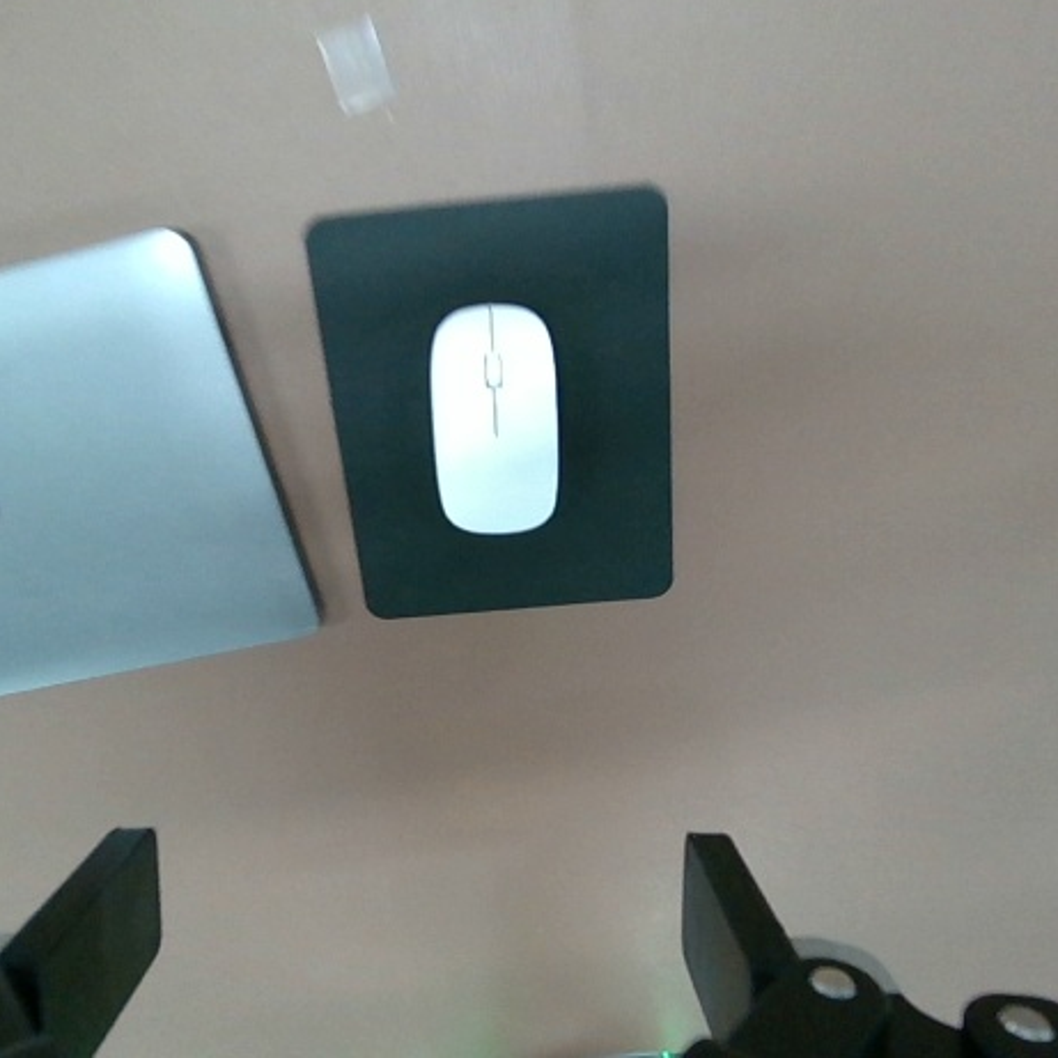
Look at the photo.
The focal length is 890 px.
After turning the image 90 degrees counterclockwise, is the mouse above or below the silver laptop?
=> Above.
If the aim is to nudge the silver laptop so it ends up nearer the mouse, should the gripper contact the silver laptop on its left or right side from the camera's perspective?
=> Left.
